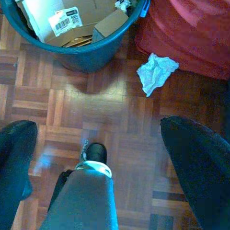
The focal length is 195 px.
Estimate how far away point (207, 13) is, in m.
0.38
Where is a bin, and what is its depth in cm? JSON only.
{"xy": [87, 53], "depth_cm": 39.2}
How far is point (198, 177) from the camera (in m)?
0.07
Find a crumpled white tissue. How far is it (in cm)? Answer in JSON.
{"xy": [155, 73], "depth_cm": 60.0}
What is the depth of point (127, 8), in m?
0.47
